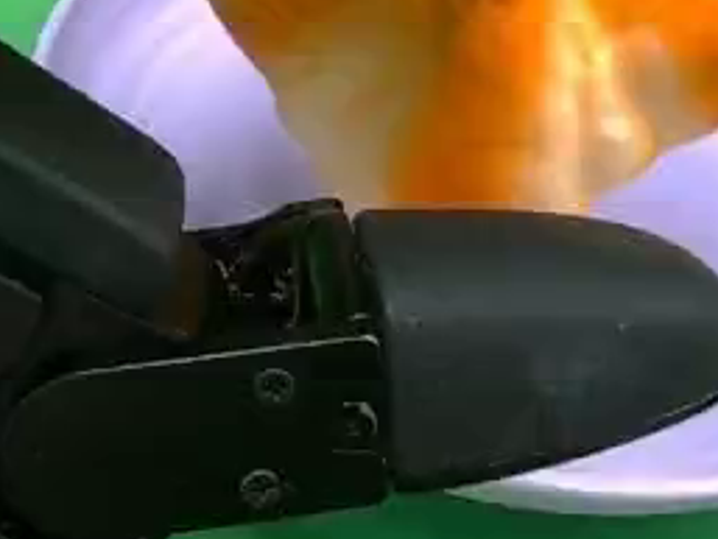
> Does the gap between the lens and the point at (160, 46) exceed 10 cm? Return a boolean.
true
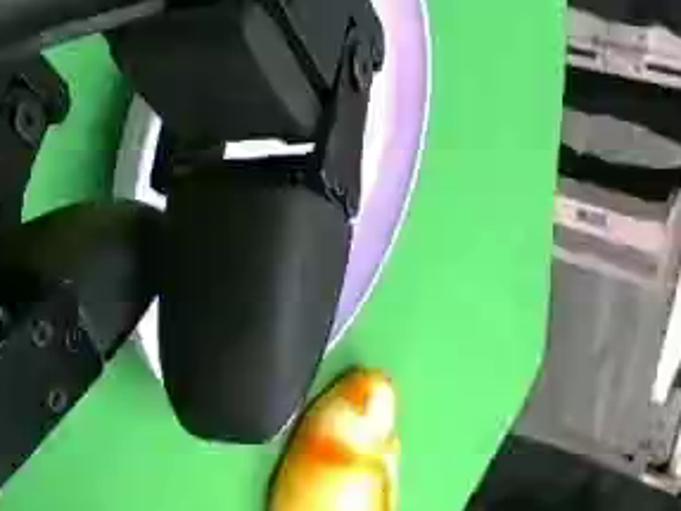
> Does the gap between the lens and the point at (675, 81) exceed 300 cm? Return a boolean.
false
